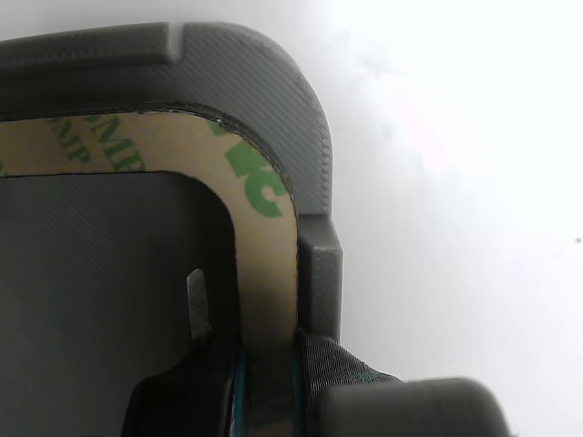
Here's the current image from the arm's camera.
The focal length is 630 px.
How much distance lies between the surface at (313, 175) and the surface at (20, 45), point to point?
7.2 cm
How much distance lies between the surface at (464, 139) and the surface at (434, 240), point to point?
3.5 cm
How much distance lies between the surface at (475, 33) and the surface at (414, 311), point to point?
9.7 cm
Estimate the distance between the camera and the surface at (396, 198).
20.0 cm
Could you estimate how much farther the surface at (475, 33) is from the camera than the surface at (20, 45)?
7.3 cm
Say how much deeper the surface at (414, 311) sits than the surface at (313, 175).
7.3 cm
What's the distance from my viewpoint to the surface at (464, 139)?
19.5 cm
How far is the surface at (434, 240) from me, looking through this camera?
20.5 cm
